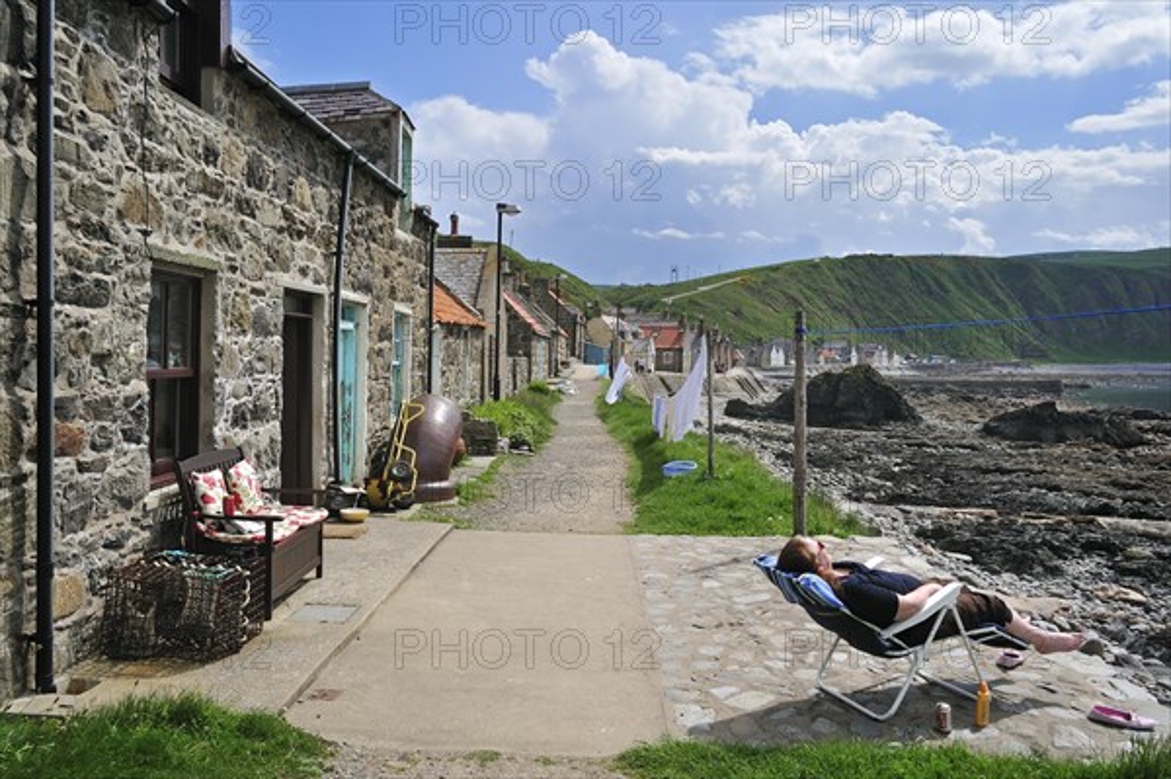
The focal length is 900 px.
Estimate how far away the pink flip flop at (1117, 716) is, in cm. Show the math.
Endpoints: (1089, 712), (1154, 727)
Actual size ≈ 38.1 cm
Size in pixels = √((1154 - 1089)² + (727 - 712)²) = 67 px
Distance from the camera = focal length × actual size / size in pixels = 900 × 38.1 / 67 = 511.8 cm
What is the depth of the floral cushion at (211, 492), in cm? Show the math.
Endpoints: (209, 470), (209, 515)
Actual size ≈ 32.8 cm
Size in pixels = 515 - 470 = 45 px
Distance from the camera = focal length × actual size / size in pixels = 900 × 32.8 / 45 = 656.0 cm
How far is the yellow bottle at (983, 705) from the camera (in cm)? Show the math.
Endpoints: (984, 681), (981, 729)
Actual size ≈ 26.6 cm
Size in pixels = √((984 - 981)² + (729 - 681)²) = 48 px
Distance from the camera = focal length × actual size / size in pixels = 900 × 26.6 / 48 = 498.8 cm
